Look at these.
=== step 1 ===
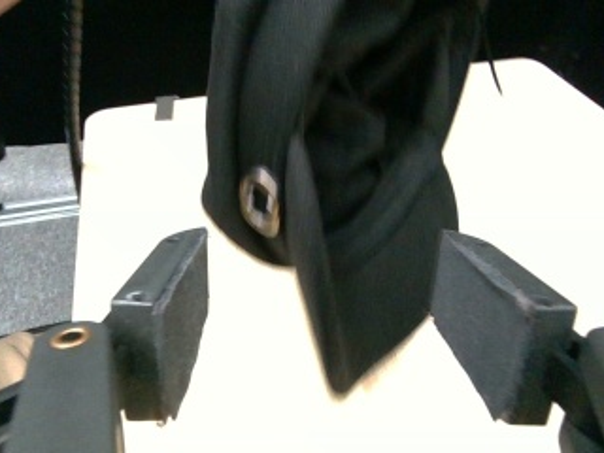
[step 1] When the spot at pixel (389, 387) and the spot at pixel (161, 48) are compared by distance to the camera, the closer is the spot at pixel (389, 387).
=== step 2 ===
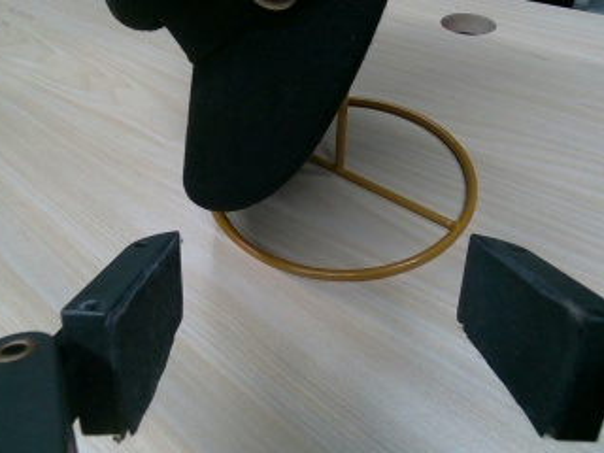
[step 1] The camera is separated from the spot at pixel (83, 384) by 5 centimeters.
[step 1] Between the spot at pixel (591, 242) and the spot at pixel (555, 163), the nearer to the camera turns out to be the spot at pixel (591, 242).
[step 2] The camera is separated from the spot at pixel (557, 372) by 7 centimeters.
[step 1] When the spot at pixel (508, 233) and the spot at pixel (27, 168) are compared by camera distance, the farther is the spot at pixel (27, 168).
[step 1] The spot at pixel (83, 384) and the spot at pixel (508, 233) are 38 centimeters apart.
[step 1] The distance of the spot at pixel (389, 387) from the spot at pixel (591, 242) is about 24 centimeters.
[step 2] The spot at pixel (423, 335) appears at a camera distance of 18 centimeters.
